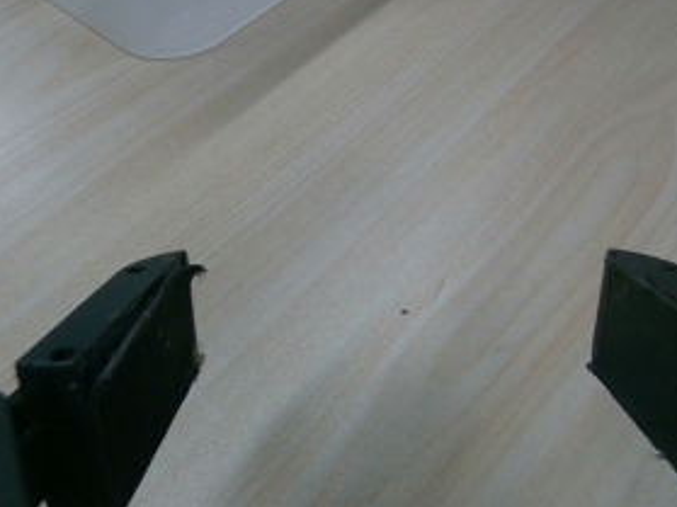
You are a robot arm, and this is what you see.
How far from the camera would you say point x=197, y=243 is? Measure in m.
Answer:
I'd say 0.161 metres.
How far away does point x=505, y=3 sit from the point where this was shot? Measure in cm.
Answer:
Roughly 21.5 centimetres.
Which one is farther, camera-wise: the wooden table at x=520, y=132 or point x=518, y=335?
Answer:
My answer is the wooden table at x=520, y=132.
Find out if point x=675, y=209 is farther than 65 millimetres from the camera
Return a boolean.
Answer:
True
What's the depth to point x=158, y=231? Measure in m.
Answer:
It's roughly 0.164 metres from the lens.
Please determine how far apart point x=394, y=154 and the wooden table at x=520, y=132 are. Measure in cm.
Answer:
I get 4.5 centimetres.
